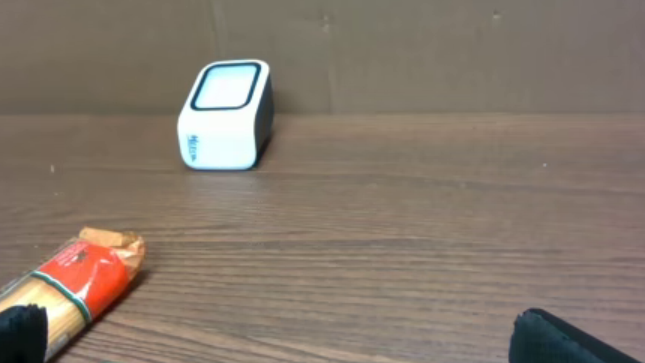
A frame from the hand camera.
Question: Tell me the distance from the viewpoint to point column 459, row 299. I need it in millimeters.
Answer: 346

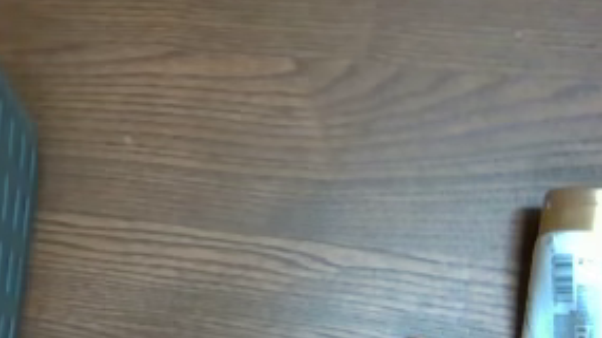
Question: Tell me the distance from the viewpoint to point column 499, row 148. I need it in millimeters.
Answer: 456

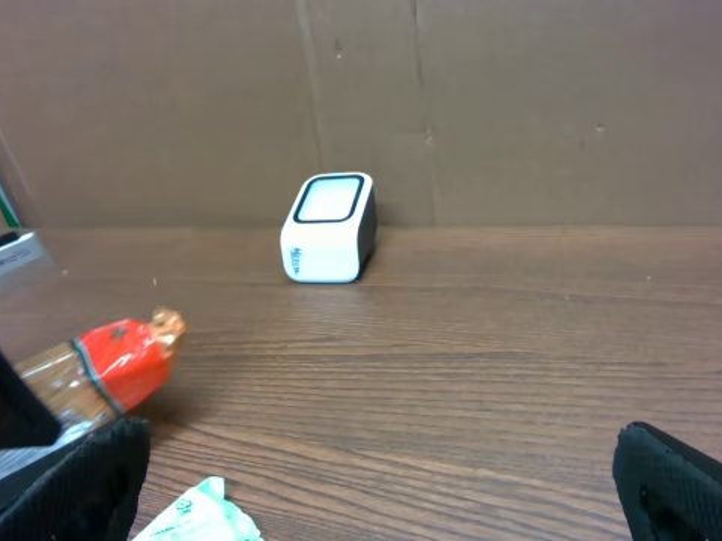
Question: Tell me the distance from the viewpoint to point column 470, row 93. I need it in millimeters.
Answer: 558

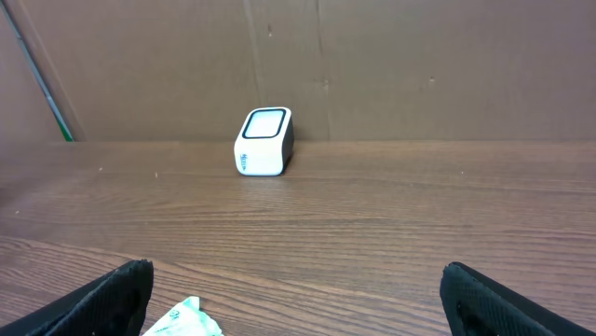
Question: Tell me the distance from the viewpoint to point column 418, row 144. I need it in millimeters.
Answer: 576

